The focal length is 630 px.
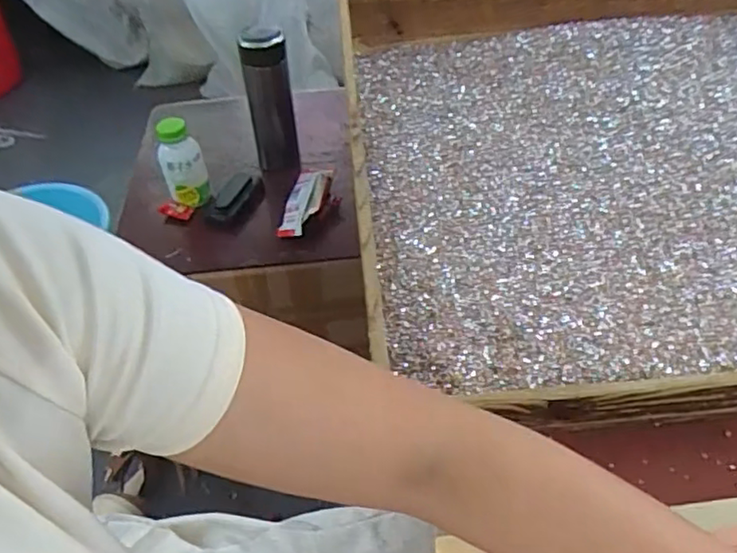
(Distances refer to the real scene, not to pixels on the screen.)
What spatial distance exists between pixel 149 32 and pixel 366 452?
196.6cm

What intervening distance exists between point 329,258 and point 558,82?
364mm

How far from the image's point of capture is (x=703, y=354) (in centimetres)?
49.9

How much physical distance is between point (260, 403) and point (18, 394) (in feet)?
0.34

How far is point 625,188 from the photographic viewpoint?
2.108 feet

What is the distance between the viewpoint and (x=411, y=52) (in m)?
0.83

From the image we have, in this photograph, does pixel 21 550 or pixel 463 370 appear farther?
pixel 463 370

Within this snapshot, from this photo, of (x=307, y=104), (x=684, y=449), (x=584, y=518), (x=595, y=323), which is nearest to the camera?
(x=584, y=518)

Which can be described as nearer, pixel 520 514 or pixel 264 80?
pixel 520 514

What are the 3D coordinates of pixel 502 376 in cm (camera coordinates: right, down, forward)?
(10.6, 7.9, 50.1)

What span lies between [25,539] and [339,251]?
2.110 ft

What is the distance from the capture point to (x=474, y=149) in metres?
0.69

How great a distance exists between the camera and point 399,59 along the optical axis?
831 mm

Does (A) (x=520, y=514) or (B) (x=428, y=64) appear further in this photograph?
(B) (x=428, y=64)

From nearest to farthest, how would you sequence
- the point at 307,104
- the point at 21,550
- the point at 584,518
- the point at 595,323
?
the point at 21,550, the point at 584,518, the point at 595,323, the point at 307,104

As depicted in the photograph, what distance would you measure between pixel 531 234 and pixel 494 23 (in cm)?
41.3

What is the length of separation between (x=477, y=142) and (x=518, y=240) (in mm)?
151

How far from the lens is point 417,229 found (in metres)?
0.59

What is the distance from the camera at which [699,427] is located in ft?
1.61

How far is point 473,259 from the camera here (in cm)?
58.0

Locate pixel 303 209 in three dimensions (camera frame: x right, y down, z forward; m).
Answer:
(-0.091, -0.093, 0.881)

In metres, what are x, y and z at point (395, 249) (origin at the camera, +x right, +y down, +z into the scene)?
(0.025, -0.025, 0.580)

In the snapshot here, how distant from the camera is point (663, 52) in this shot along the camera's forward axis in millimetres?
801
